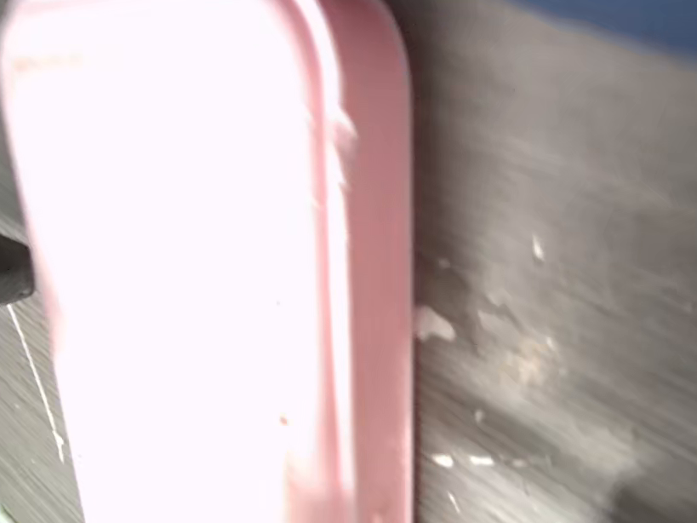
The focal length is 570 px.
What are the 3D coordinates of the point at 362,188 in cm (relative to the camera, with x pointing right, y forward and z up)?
(0.2, 9.1, 1.0)

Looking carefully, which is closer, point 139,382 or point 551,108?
point 551,108

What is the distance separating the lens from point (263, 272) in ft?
0.32

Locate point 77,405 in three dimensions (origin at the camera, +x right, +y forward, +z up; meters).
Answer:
(-0.066, 0.146, -0.033)

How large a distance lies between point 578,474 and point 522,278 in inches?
1.40

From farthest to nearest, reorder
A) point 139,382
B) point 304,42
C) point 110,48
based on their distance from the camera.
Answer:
point 139,382 > point 110,48 > point 304,42

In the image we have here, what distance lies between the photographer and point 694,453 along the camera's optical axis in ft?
0.29

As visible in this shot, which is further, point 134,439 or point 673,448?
point 134,439

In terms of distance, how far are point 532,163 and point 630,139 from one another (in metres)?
0.02

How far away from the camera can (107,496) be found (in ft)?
0.49

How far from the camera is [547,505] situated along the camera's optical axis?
10.6cm

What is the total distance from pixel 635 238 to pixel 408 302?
0.04 meters

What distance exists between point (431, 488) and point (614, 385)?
0.05 m

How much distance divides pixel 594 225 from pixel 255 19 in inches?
2.34

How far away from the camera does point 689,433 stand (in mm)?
87

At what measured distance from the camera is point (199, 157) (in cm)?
9.9

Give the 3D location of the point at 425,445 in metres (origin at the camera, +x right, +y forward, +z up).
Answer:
(0.017, 0.121, -0.037)

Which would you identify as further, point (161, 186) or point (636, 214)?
point (161, 186)

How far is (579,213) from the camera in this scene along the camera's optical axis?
0.297 feet

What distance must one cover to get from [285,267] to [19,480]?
9.13 inches

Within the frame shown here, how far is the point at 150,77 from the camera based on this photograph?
0.10 metres

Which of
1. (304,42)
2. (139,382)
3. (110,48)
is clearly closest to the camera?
(304,42)

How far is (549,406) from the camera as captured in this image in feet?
0.33
